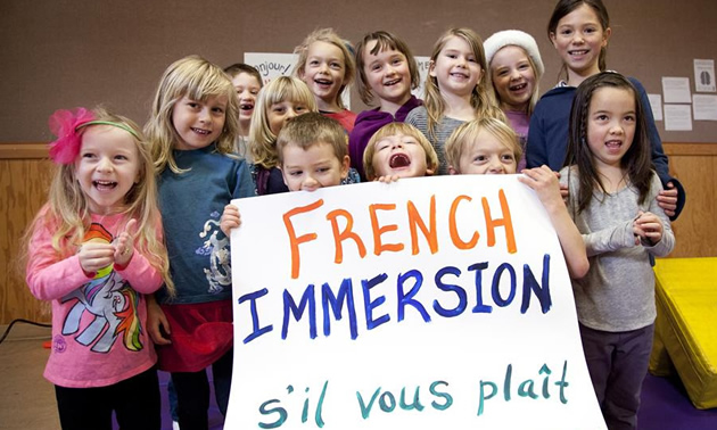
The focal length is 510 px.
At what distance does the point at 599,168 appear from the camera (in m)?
1.33

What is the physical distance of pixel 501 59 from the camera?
6.40ft

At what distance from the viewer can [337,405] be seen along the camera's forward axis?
3.40 feet

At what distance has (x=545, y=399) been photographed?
105 cm

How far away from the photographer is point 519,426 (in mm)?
1022

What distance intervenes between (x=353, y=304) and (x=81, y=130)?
0.75 m

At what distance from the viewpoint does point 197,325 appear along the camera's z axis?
1.30 metres

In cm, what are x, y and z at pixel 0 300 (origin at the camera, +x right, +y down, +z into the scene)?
(-218, 52, 308)

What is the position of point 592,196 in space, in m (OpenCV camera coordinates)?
(0.60, -0.05, 1.30)

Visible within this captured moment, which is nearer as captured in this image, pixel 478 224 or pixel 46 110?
pixel 478 224

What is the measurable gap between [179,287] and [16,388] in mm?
1667

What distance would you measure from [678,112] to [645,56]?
1.66 ft

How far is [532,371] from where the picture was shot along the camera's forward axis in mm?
1080

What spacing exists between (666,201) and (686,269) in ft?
4.13

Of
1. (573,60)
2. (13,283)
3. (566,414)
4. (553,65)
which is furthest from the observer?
(553,65)

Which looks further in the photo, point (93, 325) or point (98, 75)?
point (98, 75)

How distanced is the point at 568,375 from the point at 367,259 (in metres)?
0.50

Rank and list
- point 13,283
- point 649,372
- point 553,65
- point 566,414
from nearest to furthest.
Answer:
point 566,414 → point 649,372 → point 13,283 → point 553,65

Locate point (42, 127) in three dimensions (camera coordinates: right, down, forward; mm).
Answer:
(-1967, -542, 3145)

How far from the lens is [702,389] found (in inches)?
74.8

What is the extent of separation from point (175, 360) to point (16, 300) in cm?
242

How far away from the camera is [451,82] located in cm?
165

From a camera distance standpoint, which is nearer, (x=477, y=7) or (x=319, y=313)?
(x=319, y=313)
